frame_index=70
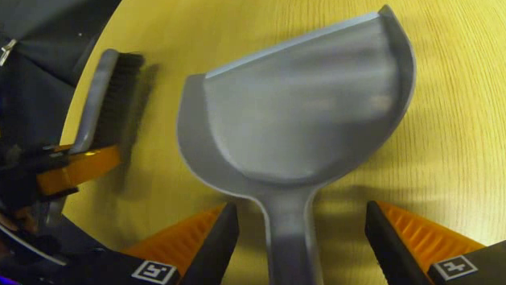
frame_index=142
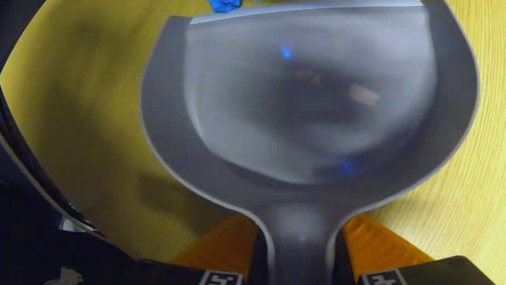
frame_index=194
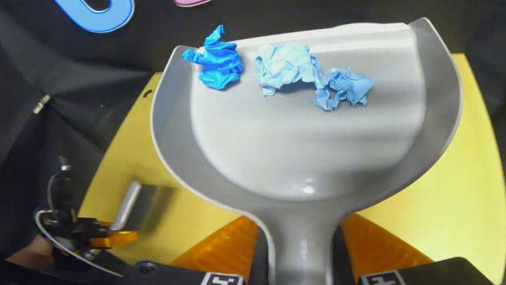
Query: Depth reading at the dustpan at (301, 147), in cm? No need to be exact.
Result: 17
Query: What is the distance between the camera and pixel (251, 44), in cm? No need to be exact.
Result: 19
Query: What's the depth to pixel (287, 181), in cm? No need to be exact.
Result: 16
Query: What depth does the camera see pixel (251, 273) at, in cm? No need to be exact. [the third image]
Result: 9
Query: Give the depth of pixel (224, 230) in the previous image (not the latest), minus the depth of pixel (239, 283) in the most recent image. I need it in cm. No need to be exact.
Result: 5
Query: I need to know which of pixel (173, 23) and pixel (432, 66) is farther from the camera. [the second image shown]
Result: pixel (173, 23)
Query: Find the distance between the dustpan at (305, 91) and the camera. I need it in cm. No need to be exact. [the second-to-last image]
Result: 16
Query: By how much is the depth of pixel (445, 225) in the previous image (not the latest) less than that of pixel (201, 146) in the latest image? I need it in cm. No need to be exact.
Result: 6
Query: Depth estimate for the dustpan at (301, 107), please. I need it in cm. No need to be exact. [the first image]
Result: 20
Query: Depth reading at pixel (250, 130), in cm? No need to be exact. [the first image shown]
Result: 22
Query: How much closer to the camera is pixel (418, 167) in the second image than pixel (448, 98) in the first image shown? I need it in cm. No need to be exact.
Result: 3
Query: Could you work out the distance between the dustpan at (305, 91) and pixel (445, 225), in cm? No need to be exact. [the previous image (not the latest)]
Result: 14
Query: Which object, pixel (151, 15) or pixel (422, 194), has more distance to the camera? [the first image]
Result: pixel (151, 15)
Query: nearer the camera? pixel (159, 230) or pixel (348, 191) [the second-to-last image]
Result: pixel (348, 191)
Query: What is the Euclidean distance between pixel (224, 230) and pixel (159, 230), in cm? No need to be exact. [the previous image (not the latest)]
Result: 9
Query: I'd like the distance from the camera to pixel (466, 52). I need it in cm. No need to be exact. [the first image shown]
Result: 14
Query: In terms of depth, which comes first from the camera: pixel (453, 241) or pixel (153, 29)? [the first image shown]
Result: pixel (453, 241)
